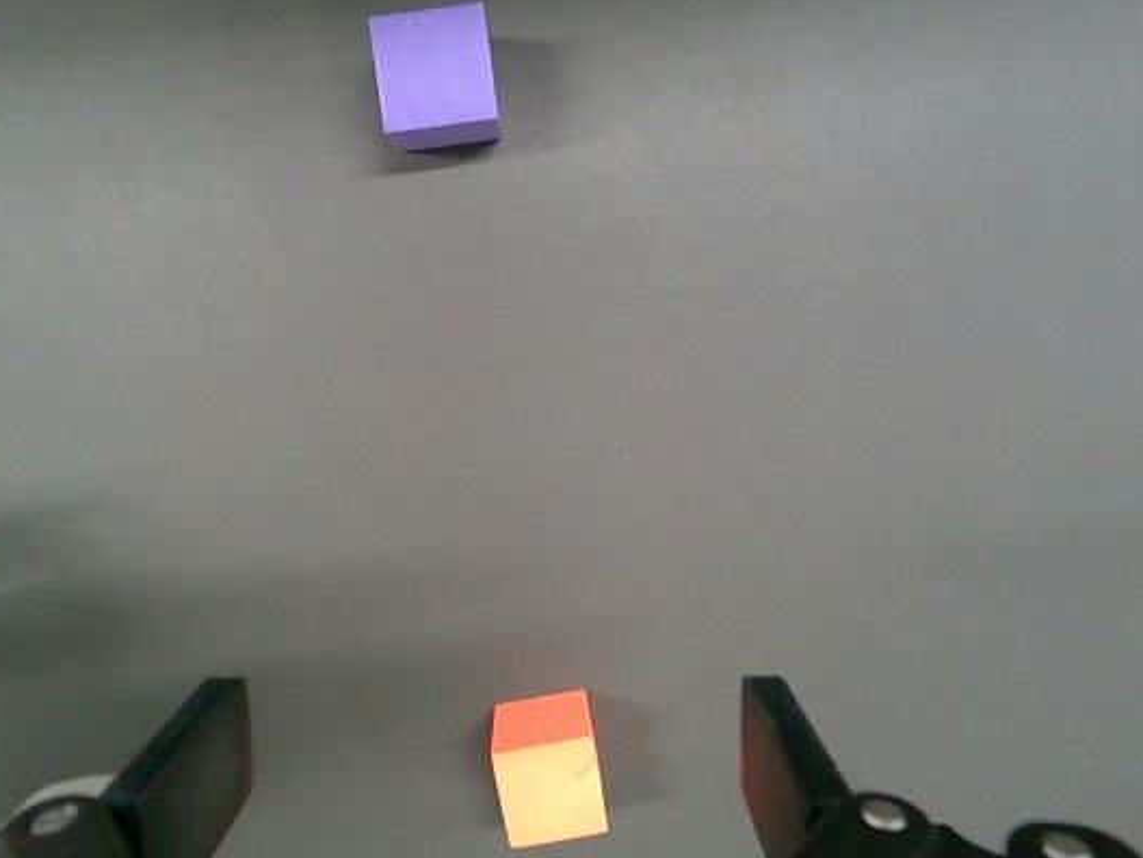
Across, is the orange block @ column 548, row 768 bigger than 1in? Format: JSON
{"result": true}

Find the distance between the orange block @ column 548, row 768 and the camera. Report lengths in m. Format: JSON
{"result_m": 0.496}

